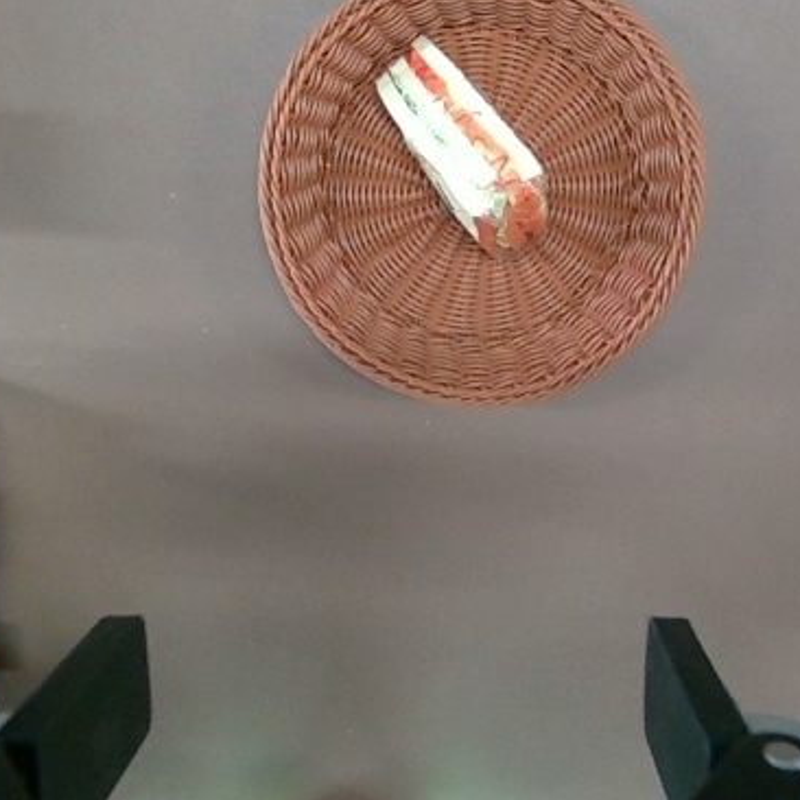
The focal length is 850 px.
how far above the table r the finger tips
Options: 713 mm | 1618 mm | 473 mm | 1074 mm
473 mm
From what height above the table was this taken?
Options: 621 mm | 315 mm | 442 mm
621 mm
